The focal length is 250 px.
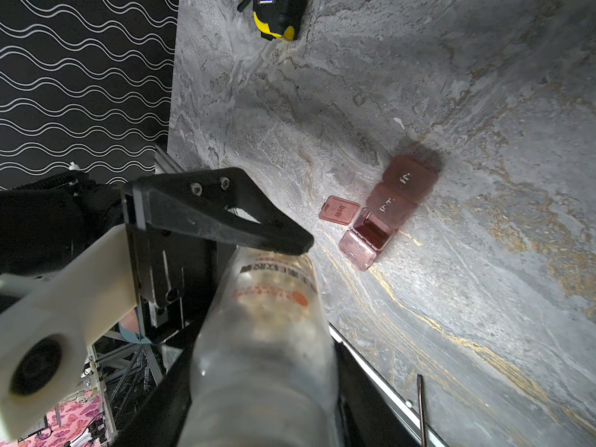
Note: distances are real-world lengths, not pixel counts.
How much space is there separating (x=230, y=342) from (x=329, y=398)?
0.103ft

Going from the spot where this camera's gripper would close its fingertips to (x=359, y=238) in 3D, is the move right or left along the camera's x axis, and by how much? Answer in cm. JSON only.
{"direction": "right", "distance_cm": 7.7}

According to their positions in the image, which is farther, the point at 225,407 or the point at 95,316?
the point at 95,316

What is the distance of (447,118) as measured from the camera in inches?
9.20

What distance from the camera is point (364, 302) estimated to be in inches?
12.32

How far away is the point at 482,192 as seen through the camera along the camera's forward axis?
22.8 centimetres

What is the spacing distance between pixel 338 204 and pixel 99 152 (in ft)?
2.00

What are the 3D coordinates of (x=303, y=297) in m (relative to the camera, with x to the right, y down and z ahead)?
(0.001, 0.024, 0.090)

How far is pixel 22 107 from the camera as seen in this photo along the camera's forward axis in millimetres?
410

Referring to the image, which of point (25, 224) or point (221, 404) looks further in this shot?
point (25, 224)

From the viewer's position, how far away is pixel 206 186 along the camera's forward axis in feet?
0.45

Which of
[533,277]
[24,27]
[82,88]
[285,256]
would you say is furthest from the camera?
[82,88]

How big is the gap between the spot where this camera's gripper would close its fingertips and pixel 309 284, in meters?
0.03

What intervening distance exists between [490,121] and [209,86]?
428mm

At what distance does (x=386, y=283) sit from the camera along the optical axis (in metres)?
0.29

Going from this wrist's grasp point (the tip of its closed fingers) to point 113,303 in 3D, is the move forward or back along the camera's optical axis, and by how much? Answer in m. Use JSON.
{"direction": "forward", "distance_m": 0.031}

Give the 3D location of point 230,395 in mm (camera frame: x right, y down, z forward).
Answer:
(-17, 40, 61)

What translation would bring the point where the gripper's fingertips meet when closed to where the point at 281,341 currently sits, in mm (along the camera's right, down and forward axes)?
(9, -17, -22)

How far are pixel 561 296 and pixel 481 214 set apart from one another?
7.1 centimetres

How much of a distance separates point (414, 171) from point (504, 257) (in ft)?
0.31

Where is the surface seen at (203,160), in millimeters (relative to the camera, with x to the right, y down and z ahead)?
(-199, -124, 499)

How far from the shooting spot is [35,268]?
13.9 centimetres

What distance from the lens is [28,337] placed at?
0.08 m

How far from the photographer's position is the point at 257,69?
0.36 m

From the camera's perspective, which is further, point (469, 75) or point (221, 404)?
point (469, 75)

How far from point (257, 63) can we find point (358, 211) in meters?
0.26

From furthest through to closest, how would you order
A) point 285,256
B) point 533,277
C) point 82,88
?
point 82,88 → point 533,277 → point 285,256
